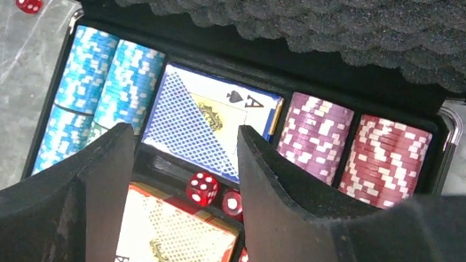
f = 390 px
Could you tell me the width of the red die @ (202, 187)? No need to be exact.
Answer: 2 cm
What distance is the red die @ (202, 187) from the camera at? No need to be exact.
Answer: 28 cm
